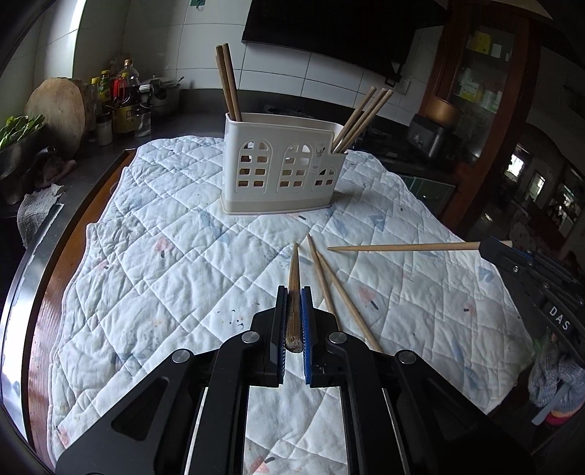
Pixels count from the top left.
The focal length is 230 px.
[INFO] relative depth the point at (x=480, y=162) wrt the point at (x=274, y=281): 0.623 meters
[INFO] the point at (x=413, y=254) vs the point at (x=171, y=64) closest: The point at (x=413, y=254)
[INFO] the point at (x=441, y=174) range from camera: 0.988 meters
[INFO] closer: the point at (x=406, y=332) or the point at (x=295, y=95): The point at (x=406, y=332)
